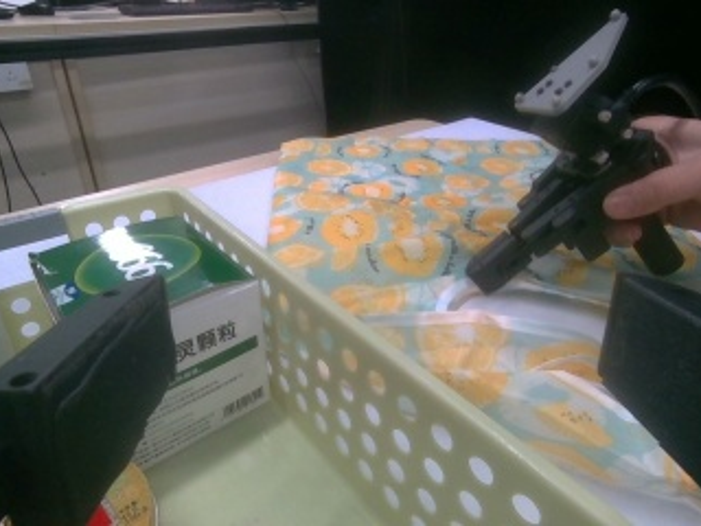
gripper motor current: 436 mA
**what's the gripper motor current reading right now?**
the gripper motor current is 436 mA.

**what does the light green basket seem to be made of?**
it seems to be made of plastic.

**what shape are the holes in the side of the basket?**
the holes are round.

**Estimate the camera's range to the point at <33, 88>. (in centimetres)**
about 125.0 cm

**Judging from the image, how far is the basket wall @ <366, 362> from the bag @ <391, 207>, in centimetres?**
about 28.1 cm

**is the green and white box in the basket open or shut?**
the box looks shut.

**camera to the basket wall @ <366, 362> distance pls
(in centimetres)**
about 17.0 cm

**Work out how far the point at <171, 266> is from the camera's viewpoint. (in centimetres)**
about 20.8 cm

